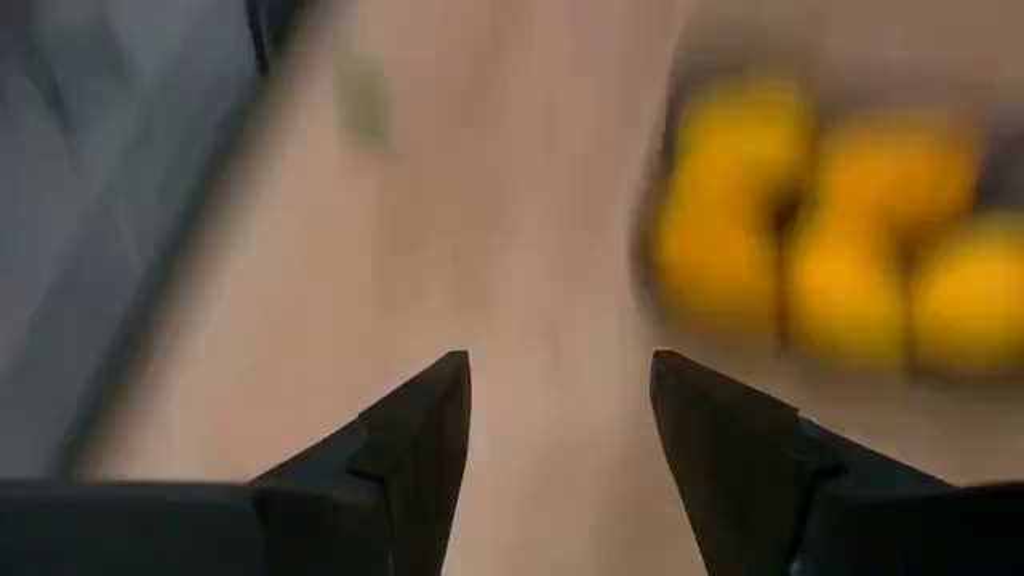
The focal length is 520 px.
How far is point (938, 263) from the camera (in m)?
0.229
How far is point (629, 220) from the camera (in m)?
0.298
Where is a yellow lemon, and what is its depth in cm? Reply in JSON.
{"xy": [968, 279], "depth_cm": 21.9}
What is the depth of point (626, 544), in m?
0.258
